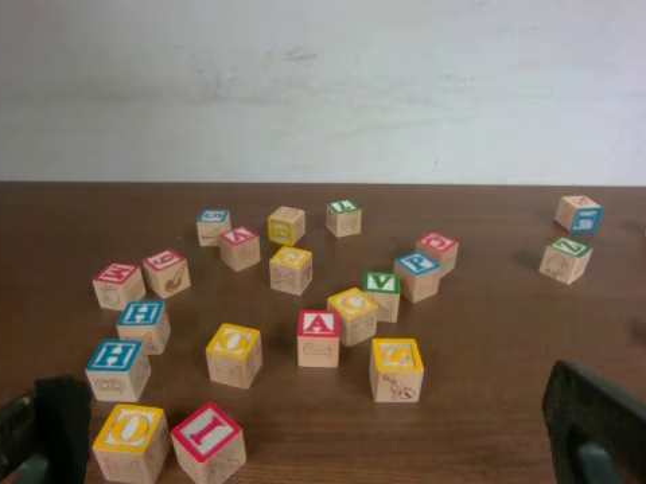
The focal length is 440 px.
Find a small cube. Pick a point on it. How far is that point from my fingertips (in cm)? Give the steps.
Where the fingertips would meet: at (299, 396), depth ≈ 9.5 cm
Small cube: at (397, 362), depth ≈ 28.8 cm
Forward = object depth − fingertip depth = 28.8 − 9.5 = 19.3 cm
Right of the fingertips ≈ 6.3 cm
Down from the fingertips ≈ 4.6 cm
Straight-line distance = √(forward² + right² + down²) = √(19.3² + 6.3² + 4.6²) = 20.8 cm
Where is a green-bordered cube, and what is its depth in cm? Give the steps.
Location: (381, 283)
Opposite edges: (382, 272), (382, 320)
Span in the image = 320 − 272 = 48 px
Real span ≈ 4.0 cm
Distance from the camera = focal length × real span / span in the image = 440 × 4.0 / 48 = 36.7 cm
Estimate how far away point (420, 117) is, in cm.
57.0
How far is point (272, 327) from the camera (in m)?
0.36
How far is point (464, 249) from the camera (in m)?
0.47
